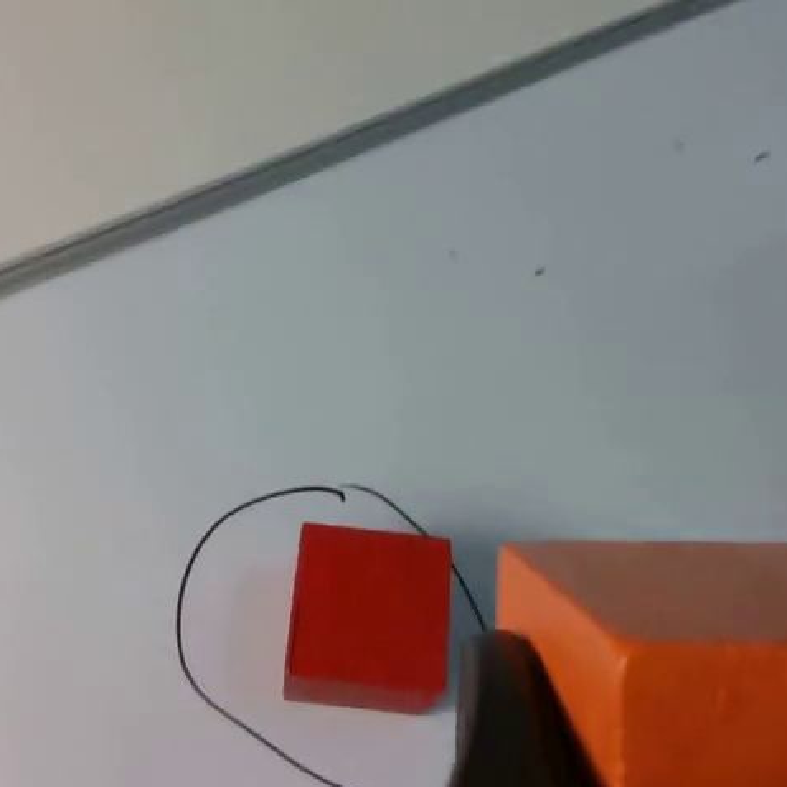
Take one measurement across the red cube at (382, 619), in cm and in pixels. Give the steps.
Real size: about 4.9 cm
Opposite edges: (292, 610), (448, 627)
Apparent size = sqrt((448 - 292)^2 + (627 - 610)^2) = 157 px
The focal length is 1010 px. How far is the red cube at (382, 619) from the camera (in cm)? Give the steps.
Distance from the camera = focal length * real size / apparent size = 1010 * 4.9 / 157 = 31.5 cm
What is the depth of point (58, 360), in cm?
41.3
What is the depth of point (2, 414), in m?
0.40
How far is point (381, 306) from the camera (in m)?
0.44
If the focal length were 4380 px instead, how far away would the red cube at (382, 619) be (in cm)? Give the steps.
Distance from the camera = focal length * real size / apparent size = 4380 * 4.9 / 157 = 136.7 cm
